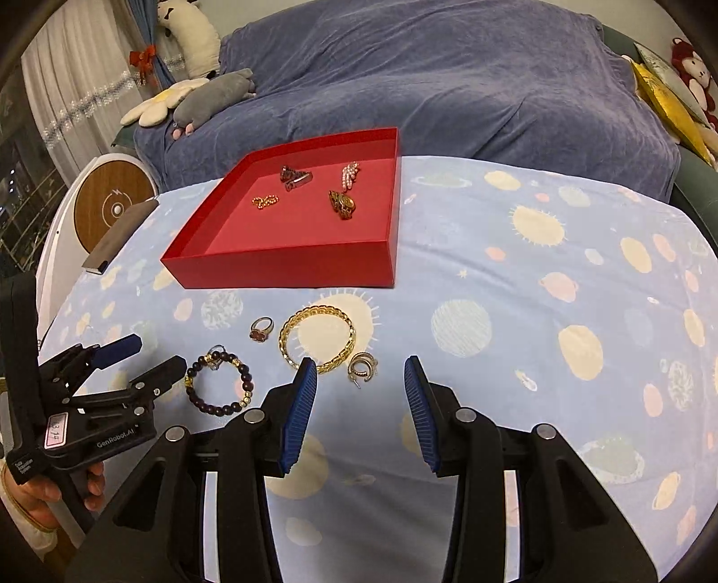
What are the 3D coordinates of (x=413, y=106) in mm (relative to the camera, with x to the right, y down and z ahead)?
(150, -510, 631)

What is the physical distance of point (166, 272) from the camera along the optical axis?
0.304 m

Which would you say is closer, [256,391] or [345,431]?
[345,431]

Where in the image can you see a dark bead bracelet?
(219,382)

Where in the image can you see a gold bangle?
[317,337]

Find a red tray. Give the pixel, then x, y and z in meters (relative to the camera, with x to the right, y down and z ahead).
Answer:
(278,269), at (-0.067, -0.018, 0.223)

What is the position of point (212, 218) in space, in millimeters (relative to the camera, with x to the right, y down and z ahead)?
(-192, -95, 315)

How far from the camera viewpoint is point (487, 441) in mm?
63

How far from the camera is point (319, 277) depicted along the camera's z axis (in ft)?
0.738

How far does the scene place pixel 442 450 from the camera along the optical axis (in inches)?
2.59

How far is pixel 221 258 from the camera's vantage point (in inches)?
8.66

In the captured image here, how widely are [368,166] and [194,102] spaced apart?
3.570 feet

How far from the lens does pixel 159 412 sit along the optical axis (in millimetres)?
182

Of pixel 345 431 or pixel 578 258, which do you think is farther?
pixel 578 258

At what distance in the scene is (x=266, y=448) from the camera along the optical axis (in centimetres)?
6.6

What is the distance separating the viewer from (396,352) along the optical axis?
18.9 cm

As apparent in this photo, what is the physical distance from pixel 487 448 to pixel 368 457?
109 millimetres

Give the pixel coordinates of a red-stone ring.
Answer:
[261,330]

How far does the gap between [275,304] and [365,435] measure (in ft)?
0.446

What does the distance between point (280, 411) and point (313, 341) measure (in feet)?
0.415

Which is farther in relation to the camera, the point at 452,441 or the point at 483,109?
the point at 483,109

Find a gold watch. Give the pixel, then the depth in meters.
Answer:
(342, 204), 0.287 meters
